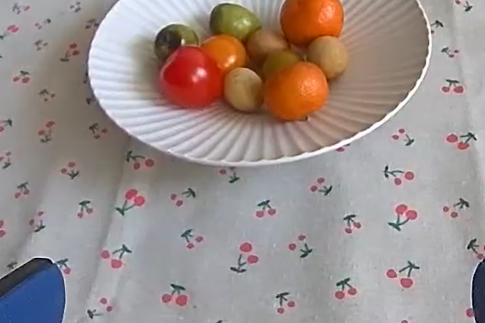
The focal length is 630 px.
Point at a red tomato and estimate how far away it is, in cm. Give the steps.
Pixel: (190, 77)
Edges: (159, 77), (223, 77)
Apparent size = 223 - 159 = 64 px
Real size ≈ 3.8 cm
Depth = focal length · real size / apparent size = 630 · 3.8 / 64 = 37.4 cm
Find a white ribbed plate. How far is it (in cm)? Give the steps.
Pixel: (378, 52)
Edges: (88, 70), (430, 39)
Apparent size = √((430 - 88)² + (70 - 39)²) = 343 px
Real size ≈ 21.4 cm
Depth = focal length · real size / apparent size = 630 · 21.4 / 343 = 39.3 cm
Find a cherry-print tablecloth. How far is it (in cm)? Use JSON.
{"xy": [312, 246], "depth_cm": 33.0}
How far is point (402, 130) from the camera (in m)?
0.382
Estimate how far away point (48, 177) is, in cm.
37.7
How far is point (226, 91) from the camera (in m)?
0.386
